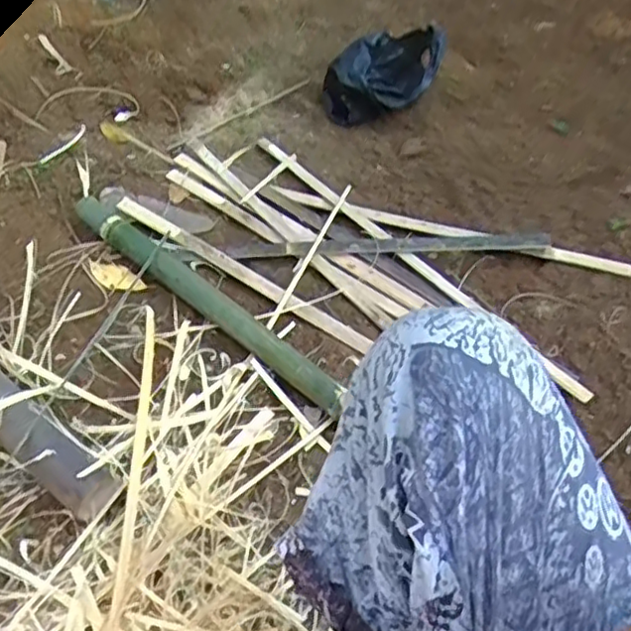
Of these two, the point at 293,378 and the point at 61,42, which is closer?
the point at 293,378

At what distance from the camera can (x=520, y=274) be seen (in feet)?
3.506

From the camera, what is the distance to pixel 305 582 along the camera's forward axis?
552 millimetres

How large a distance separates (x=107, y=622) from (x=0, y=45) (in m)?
1.175

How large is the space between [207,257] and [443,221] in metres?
0.401

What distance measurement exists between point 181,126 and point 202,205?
0.233 meters

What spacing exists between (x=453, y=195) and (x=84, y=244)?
0.630m

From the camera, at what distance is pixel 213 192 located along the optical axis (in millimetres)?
1118

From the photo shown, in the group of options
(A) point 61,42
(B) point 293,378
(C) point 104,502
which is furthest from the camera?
(A) point 61,42

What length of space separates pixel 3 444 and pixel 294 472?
1.129ft

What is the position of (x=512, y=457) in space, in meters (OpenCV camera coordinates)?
(0.123, 0.089, 0.419)

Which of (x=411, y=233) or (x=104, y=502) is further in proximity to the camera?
(x=411, y=233)

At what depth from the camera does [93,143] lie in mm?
1193

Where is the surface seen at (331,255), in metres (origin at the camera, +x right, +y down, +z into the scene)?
(0.026, -0.094, 1.045)

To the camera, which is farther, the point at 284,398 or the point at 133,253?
the point at 133,253

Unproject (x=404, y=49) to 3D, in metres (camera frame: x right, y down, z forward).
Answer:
(0.182, -0.546, 1.373)

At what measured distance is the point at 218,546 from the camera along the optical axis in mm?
757

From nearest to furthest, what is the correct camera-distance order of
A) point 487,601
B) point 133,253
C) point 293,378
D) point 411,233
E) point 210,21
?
point 487,601 < point 293,378 < point 133,253 < point 411,233 < point 210,21

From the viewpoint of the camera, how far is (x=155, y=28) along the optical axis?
149.8cm

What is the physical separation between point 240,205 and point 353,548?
695mm

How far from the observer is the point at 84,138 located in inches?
47.12

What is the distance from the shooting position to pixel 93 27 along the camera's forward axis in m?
1.452

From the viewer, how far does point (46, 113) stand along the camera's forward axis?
1256mm
